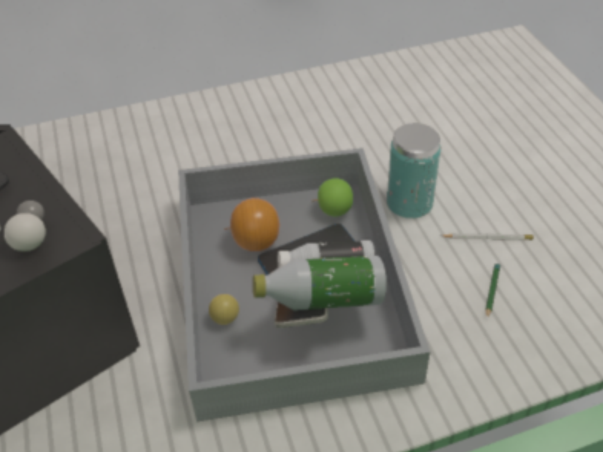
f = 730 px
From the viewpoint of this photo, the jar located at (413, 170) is 109.7 cm away.
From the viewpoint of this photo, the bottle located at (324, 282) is 94.2 cm away.
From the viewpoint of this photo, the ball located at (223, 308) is 101.7 cm away.
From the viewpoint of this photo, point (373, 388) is 95.9 cm away.
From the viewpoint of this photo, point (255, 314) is 105.6 cm away.
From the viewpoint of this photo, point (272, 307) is 106.4 cm away.
